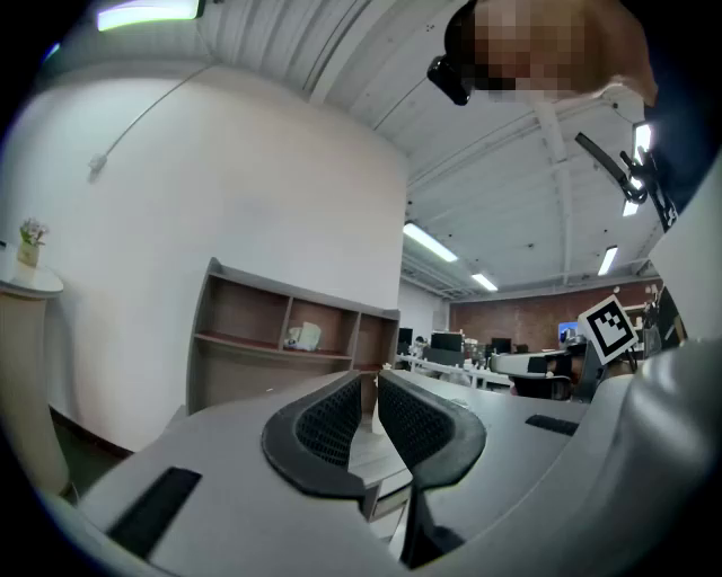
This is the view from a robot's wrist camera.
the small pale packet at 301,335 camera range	0.654 meters
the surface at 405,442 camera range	0.075 meters
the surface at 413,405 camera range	0.075 meters
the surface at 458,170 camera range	1.488 meters
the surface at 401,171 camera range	1.330 meters
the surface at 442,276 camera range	4.059 meters
